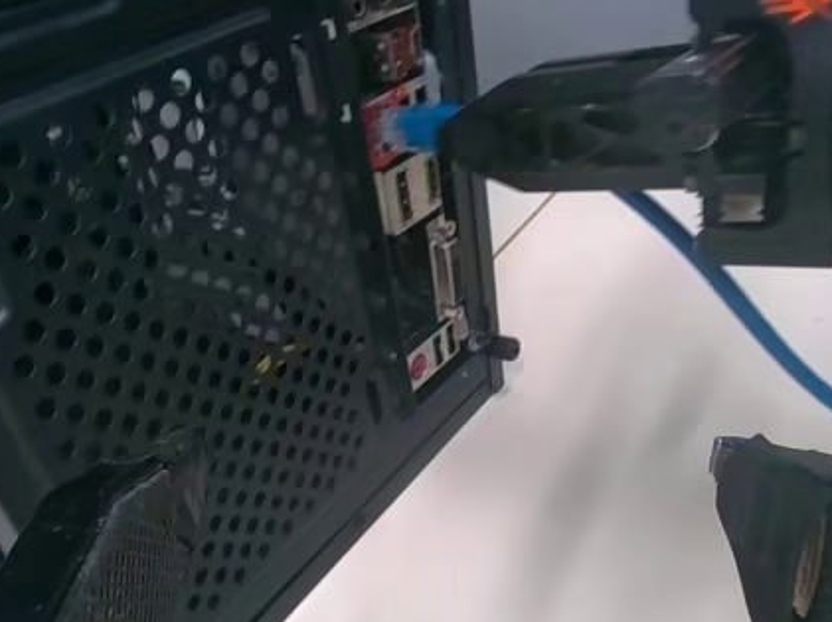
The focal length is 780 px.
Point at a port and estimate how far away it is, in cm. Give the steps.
Position in the image: (408, 200)
Edges: (402, 162), (415, 221)
Apparent span = √((415 - 402)² + (221 - 162)²) = 60 px
Actual span ≈ 1.9 cm
Distance = focal length × actual span / apparent span = 780 × 1.9 / 60 = 24.7 cm
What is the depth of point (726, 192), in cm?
15.4
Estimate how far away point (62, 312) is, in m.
0.154
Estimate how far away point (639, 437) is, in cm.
28.1
